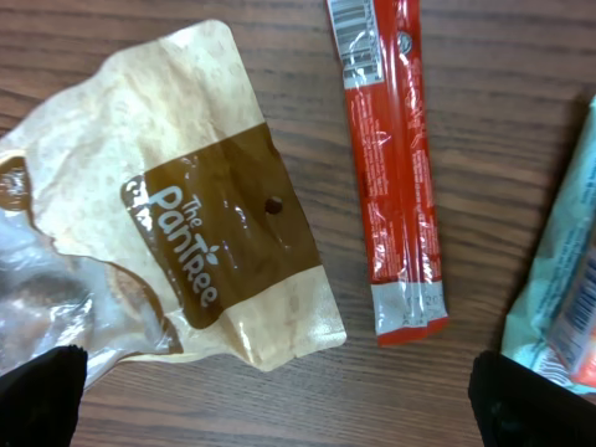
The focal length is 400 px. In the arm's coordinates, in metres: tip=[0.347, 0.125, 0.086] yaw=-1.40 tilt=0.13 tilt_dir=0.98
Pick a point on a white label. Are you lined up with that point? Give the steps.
White label: at (576, 320)
Going straight down, the gripper lands at: (299, 233)
Error right in the image ≈ 0.100 m
Error up in the image ≈ -0.014 m
Image right, in the arm's axes = (cos(yaw), sin(yaw)) = (cos(-1.40), sin(-1.40)) = (0.170, -0.985)
Image up, in the arm's axes = (-sin(yaw), cos(yaw)) = (0.985, 0.170)
Move = error right × image right + error up × image up = 0.100 × (0.170, -0.985) + (-0.014) × (0.985, 0.170) = (0.003, -0.101) m
Target = tip + move = (0.347, 0.125) + (0.003, -0.101) = (0.350, 0.024) m
Distance to move = √(0.003² + (-0.101)²) = 0.101 m
Lined up (within 0.02 m)? 0.101 ≥ 0.02, so no
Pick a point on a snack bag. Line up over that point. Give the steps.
Snack bag: at (375, 25)
Going straight down, the gripper lands at: (299, 233)
Error right in the image ≈ 0.026 m
Error up in the image ≈ 0.084 m
Image right, in the arm's axes = (cos(yaw), sin(yaw)) = (cos(-1.40), sin(-1.40)) = (0.170, -0.985)
Image up, in the arm's axes = (-sin(yaw), cos(yaw)) = (0.985, 0.170)
Move = error right × image right + error up × image up = 0.026 × (0.170, -0.985) + 0.084 × (0.985, 0.170) = (0.087, -0.011) m
Target = tip + move = (0.347, 0.125) + (0.087, -0.011) = (0.434, 0.114) m
Distance to move = √(0.087² + (-0.011)²) = 0.088 m
Lined up to begin with (within 0.02 m)? 0.088 ≥ 0.02, so no
